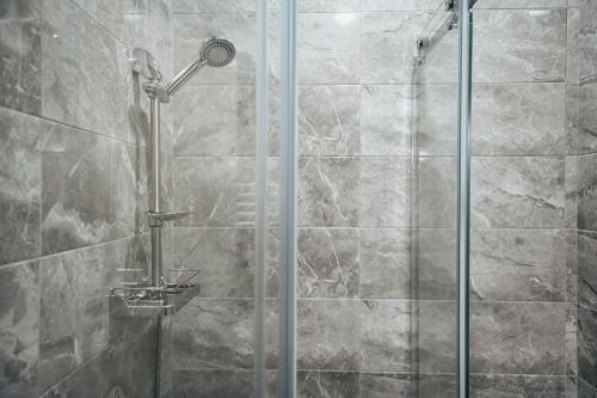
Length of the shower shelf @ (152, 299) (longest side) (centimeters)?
25.8
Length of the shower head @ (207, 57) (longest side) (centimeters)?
25.6
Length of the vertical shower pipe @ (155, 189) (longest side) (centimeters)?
53.5
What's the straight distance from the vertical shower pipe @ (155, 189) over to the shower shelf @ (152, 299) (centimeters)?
31.1
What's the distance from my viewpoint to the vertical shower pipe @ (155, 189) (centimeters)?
118.7
